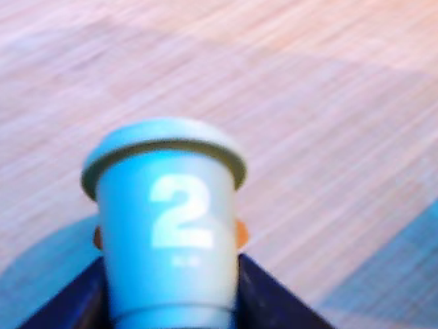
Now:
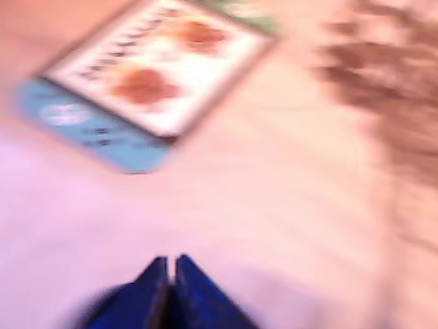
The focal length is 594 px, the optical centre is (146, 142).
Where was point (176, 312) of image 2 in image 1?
on the gripper
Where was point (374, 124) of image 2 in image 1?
out of view
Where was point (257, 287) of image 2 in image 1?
out of view
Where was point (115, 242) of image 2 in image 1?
out of view
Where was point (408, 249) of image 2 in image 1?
out of view
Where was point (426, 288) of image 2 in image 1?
out of view
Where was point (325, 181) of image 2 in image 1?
out of view
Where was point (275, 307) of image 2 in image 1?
out of view
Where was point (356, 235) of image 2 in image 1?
out of view
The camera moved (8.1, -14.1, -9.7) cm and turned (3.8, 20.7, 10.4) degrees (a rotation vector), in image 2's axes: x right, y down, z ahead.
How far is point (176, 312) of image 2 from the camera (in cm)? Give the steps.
Match in image 1: it moves with the camera, so can't triangulate
Depth ≈ 10.8 cm
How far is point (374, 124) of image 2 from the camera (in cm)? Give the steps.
Match in image 1: out of view, so can't triangulate
Depth ≈ 48.5 cm
